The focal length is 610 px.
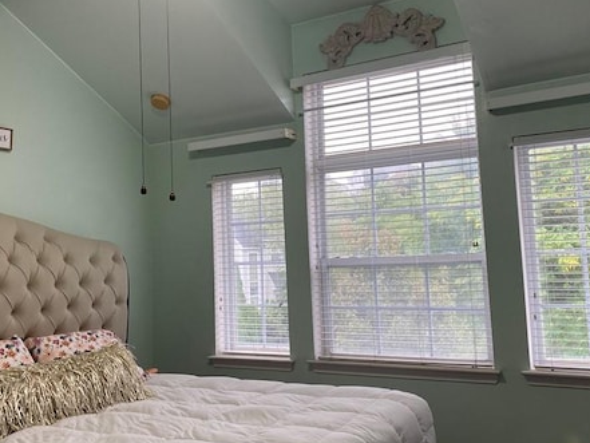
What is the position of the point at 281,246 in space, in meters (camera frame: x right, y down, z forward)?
(-0.09, 0.16, 4.00)

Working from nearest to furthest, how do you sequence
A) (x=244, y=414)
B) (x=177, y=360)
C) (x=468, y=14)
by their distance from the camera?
(x=244, y=414)
(x=468, y=14)
(x=177, y=360)

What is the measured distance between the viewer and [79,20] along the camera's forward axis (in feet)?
11.2

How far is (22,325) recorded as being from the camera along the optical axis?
3.17 meters

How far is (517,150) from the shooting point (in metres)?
3.35

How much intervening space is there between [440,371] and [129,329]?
204 cm

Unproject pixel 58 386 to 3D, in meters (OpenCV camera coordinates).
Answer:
(-1.00, 0.69, 2.58)

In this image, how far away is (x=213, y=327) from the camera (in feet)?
13.6

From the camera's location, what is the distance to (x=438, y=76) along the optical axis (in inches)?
141

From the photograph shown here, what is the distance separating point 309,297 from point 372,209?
2.22ft

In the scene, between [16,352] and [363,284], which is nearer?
[16,352]

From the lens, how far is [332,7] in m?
3.83

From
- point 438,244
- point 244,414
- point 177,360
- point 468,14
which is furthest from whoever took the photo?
point 177,360

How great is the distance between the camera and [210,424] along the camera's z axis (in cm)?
234

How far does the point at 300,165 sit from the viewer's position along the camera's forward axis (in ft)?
12.9

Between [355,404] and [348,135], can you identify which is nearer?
[355,404]

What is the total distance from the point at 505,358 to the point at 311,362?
1129 mm

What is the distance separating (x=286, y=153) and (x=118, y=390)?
1.84 m

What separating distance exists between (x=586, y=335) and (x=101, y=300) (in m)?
2.66

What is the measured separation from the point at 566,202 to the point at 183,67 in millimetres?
2300

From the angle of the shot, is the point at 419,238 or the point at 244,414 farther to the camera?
the point at 419,238

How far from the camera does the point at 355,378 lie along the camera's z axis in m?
3.71

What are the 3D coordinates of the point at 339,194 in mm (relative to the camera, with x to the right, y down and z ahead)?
(273, -168, 3845)
